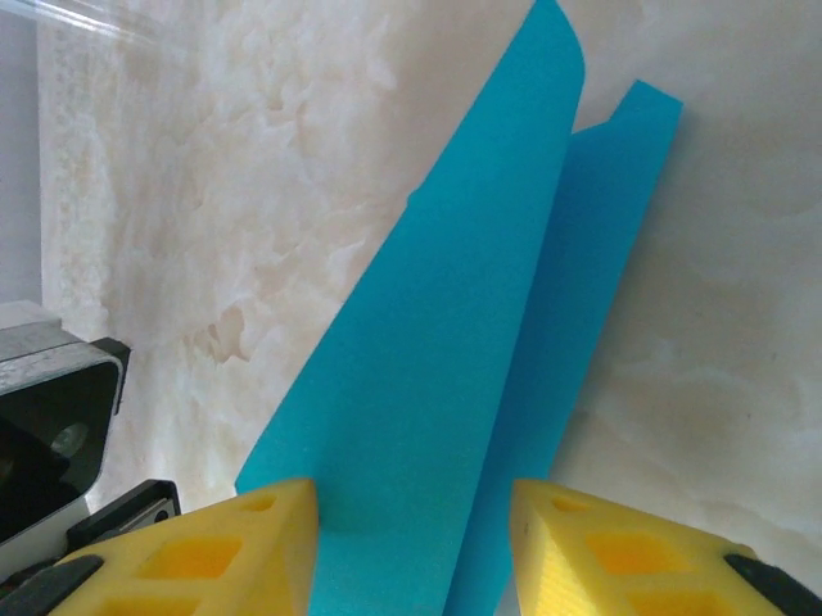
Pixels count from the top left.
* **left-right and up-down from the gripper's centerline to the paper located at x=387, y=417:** Left 5 mm / up 17 mm.
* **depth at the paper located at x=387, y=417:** 90 mm.
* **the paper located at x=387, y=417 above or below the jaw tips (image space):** Above.
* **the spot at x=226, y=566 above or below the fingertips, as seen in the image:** Below.
